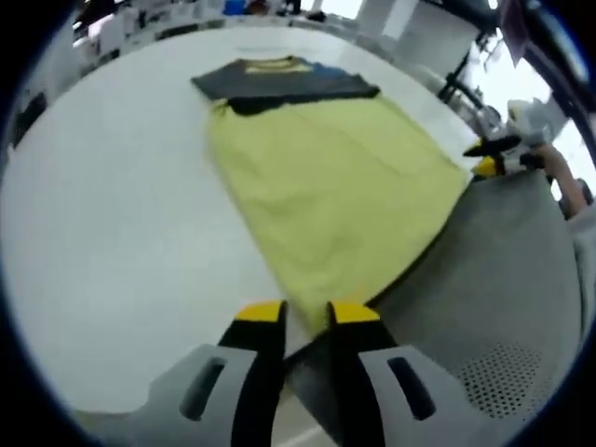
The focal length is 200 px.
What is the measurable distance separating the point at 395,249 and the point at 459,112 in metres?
2.406

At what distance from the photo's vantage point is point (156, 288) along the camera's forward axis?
0.343 feet

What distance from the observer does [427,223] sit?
0.622 ft

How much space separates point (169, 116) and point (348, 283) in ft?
0.905

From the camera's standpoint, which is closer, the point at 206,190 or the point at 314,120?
the point at 206,190

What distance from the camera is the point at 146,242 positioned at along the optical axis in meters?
0.116

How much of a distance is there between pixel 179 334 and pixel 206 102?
0.265 m

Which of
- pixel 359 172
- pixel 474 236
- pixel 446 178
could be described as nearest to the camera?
pixel 359 172

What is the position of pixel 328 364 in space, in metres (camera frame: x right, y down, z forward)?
(0.016, 0.101, 0.110)

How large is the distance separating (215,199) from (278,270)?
7.6 cm

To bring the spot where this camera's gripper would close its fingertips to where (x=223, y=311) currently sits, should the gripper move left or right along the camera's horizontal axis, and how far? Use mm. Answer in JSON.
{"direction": "left", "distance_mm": 51}

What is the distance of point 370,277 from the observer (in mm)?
144

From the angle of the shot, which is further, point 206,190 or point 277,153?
point 277,153

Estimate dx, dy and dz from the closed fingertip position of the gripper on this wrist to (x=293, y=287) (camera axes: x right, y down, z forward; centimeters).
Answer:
(-0.5, -0.5, 0.3)

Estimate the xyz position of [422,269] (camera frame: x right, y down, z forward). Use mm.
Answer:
(119, 51, 171)

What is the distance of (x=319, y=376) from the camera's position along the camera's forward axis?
0.105 meters

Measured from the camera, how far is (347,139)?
0.725ft

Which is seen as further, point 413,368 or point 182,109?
point 182,109

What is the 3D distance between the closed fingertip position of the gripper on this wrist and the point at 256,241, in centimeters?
5.0

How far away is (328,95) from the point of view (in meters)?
0.270

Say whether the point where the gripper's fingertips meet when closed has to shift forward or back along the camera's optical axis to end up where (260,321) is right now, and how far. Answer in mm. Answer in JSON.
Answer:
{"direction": "back", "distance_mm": 37}

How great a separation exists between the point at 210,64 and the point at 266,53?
15.7 cm

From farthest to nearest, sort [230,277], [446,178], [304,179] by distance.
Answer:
1. [446,178]
2. [304,179]
3. [230,277]

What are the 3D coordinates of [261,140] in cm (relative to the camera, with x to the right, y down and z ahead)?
(-4.3, -7.8, 18.1)

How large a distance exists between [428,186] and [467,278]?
13.0 centimetres

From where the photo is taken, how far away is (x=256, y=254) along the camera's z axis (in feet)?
0.445

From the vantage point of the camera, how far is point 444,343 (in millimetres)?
132
